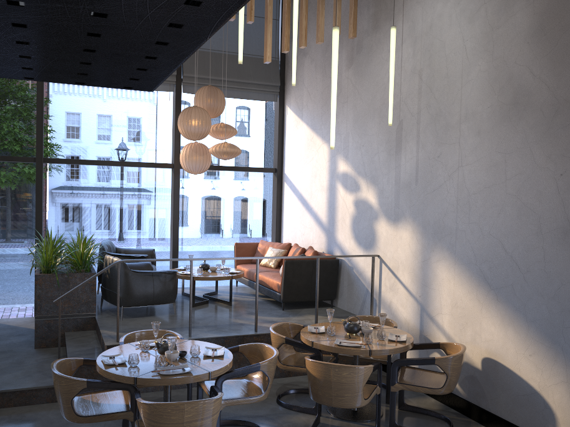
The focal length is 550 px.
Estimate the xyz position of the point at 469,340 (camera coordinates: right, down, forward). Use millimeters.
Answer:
(1788, 1237, 5412)

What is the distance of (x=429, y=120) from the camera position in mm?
6005

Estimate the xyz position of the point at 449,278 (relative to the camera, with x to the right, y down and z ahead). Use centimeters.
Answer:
(168, 67, 568)

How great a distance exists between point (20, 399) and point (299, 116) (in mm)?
5821

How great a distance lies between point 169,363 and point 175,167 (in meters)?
5.11

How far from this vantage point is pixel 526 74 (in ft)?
15.8

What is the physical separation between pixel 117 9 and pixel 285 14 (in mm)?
6431

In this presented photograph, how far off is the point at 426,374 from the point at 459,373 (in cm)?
40

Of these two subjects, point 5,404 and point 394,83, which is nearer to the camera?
point 5,404

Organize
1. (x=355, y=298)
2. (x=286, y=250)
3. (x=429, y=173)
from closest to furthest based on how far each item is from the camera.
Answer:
(x=429, y=173) → (x=355, y=298) → (x=286, y=250)

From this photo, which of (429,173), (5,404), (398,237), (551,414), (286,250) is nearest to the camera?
(551,414)

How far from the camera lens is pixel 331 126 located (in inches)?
184

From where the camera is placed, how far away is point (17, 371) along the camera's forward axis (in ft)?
18.9

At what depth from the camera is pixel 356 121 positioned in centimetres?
743

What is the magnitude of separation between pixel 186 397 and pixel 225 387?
110cm

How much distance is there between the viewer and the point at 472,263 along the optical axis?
538cm

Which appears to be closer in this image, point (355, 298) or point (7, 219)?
point (355, 298)

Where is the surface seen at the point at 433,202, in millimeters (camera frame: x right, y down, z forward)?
(1581, -113, 5929)

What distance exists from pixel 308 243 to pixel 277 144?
2011mm

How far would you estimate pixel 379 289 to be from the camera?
6.87 metres

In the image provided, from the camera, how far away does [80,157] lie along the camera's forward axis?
2446cm

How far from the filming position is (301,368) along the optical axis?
17.6 feet

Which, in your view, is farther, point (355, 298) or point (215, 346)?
point (355, 298)
